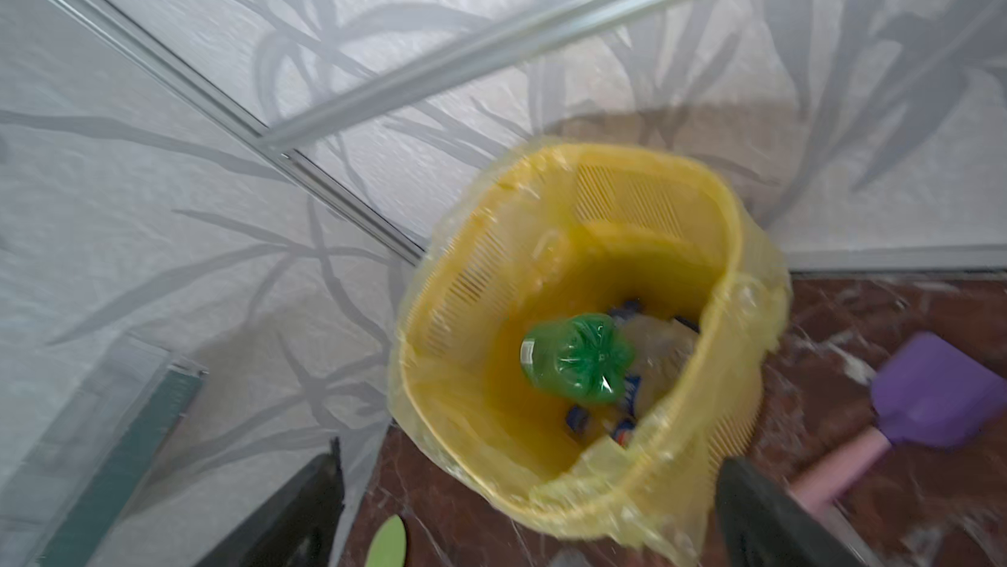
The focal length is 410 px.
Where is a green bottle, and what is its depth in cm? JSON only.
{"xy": [576, 357], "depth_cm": 41.4}
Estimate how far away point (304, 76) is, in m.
0.519
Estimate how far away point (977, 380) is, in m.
0.357
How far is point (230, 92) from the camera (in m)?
0.590
